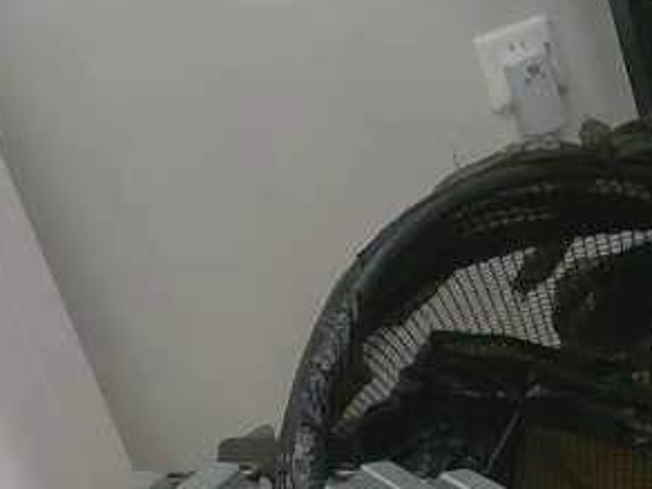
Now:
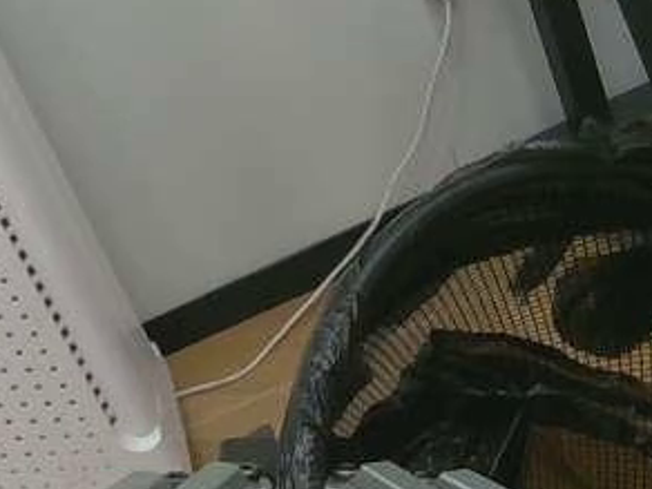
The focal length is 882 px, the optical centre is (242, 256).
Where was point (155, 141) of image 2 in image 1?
[194, 280]
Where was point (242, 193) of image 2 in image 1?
[289, 347]
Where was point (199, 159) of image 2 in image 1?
[243, 304]
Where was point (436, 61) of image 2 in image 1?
hidden
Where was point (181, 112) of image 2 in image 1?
[228, 250]
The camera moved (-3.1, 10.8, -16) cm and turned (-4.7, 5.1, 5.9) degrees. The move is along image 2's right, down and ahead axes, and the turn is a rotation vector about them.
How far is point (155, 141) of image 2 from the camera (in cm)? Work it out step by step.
Same point in image 1: (194, 280)
Lens distortion: small
With the camera's turn undone = (194, 280) rotated by (4.7, -5.1, -5.9) degrees = (114, 216)
Shift in y = 216 - 141 = 75 px
Pixels from centre = 216 - 256 = -40 px
Depth = (focal length * move down - pixels from centre * move ahead) / shift = (882 * 10.8 - (-40) * (-16)) / 75 = (9525.6 - 640) / 75 = 8885.6 / 75 = 118.5 cm
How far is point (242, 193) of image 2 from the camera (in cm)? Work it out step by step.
Same point in image 1: (289, 347)
Lens distortion: small
With the camera's turn undone = (289, 347) rotated by (4.7, -5.1, -5.9) degrees = (216, 273)
Shift in y = 273 - 193 = 80 px
Pixels from centre = 273 - 256 = 17 px
Depth = (focal length * move down - pixels from centre * move ahead) / shift = (882 * 10.8 - 17 * (-16)) / 80 = (9525.6 - (-272)) / 80 = 9797.6 / 80 = 122.5 cm
